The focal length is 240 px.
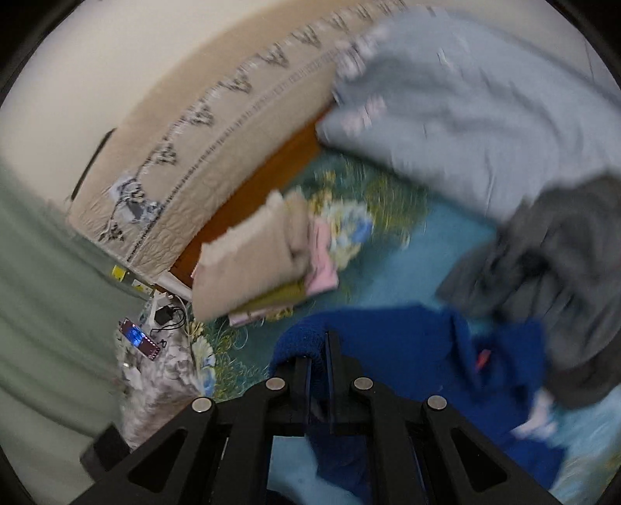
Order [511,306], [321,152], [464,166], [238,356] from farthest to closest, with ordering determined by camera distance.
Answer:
[321,152]
[238,356]
[464,166]
[511,306]

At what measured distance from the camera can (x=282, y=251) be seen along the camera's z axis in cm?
39.3

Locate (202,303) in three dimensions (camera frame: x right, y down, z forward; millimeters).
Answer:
(-233, 66, 456)

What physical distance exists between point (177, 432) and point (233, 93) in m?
0.807

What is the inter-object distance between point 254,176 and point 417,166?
527 mm

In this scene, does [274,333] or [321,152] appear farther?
[321,152]

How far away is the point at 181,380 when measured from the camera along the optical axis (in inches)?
17.85

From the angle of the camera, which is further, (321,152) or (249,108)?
(321,152)

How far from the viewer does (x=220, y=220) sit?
30.18 inches

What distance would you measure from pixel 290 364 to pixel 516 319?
0.296 m

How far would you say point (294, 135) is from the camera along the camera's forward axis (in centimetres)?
72.6

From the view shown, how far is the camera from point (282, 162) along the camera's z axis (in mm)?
769

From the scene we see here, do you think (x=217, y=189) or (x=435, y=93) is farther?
(x=217, y=189)

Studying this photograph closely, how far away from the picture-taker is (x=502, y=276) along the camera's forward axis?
0.782 ft

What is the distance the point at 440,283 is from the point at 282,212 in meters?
0.312

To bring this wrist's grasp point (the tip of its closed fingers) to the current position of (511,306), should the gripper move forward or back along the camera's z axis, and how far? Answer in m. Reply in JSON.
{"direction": "forward", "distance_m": 0.099}

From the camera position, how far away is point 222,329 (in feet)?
1.883

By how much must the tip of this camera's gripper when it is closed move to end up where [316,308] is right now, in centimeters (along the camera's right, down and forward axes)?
(0.3, 3.6, 34.5)

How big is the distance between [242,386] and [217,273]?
246 millimetres

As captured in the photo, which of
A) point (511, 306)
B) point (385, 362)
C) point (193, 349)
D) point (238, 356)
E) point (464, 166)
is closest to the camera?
point (385, 362)

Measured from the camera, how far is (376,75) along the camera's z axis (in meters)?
0.537

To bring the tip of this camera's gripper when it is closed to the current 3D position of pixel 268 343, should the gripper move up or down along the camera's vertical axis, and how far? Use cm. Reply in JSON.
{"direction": "down", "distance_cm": 11.5}

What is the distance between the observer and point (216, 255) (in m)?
0.493

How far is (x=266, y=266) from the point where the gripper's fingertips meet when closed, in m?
0.299

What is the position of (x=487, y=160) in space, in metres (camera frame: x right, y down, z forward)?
(0.366, -0.237, 0.362)

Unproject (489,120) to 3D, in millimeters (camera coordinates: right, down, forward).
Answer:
(413, -359, 359)

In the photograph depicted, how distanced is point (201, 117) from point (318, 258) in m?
0.570
